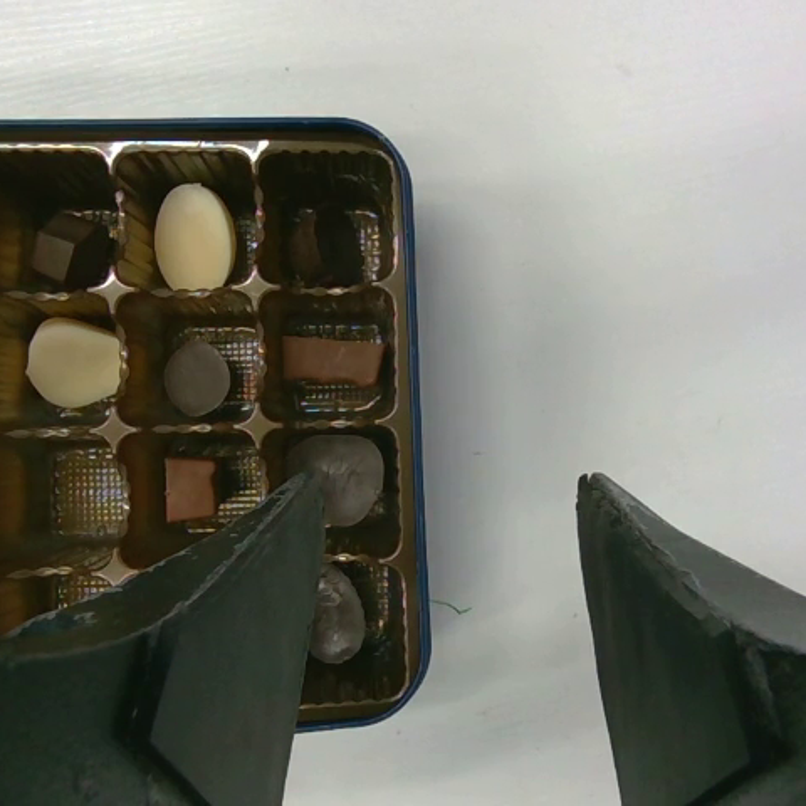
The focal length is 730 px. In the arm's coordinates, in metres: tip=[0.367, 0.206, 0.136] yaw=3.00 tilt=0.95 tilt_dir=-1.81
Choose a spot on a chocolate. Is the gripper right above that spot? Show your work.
Chocolate: pixel (195, 373)
Spot straight below the gripper: (421, 474)
Error right in the image ≈ -0.074 m
Error up in the image ≈ 0.034 m
Image right, in the arm's axes = (cos(yaw), sin(yaw)) = (cos(3.00), sin(3.00)) = (-0.990, 0.141)
Image up, in the arm's axes = (-sin(yaw), cos(yaw)) = (-0.141, -0.990)
Move = error right · image right + error up · image up = -0.074 · (-0.990, 0.141) + 0.034 · (-0.141, -0.990) = (0.068, -0.044) m
Goal = tip + move = (0.367, 0.206) + (0.068, -0.044) = (0.435, 0.162) m
Distance to move = √(0.068² + (-0.044)²) = 0.081 m
Lined up (within 0.02 m)? 0.081 ≥ 0.02, so no
